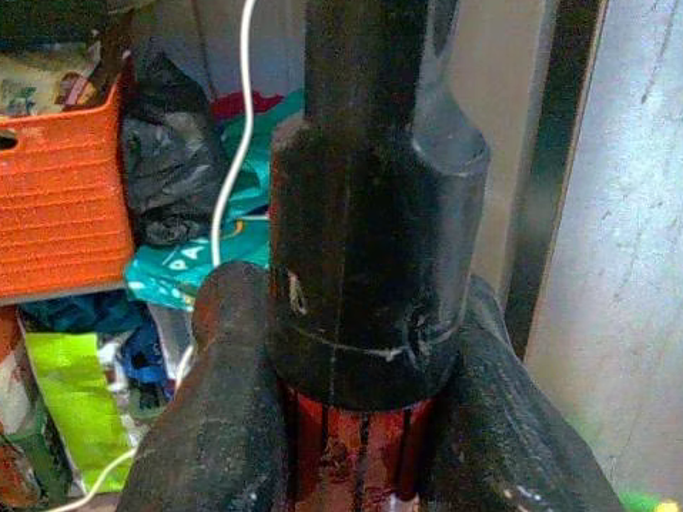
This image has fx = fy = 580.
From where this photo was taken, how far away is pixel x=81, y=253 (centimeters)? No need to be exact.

64 centimeters

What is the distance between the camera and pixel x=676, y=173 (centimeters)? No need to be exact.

49 centimeters

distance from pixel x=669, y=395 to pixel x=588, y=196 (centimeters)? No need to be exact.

31 centimeters

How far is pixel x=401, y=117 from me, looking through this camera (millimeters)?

56 millimeters

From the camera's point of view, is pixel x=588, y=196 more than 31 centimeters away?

yes

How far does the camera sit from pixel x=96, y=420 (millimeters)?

807 millimeters

